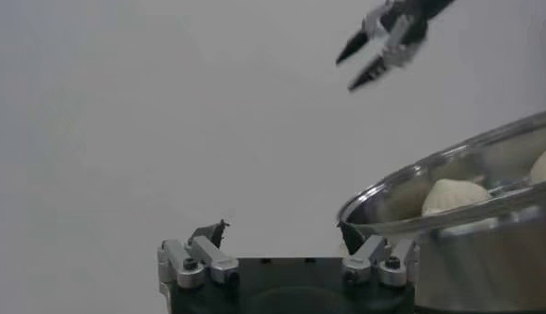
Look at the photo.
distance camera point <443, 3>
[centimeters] 37.0
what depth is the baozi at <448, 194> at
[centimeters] 34.3
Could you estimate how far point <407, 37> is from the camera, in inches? 14.0
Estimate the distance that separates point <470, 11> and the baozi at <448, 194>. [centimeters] 60.0
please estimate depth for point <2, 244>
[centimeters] 53.7
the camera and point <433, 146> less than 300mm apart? no
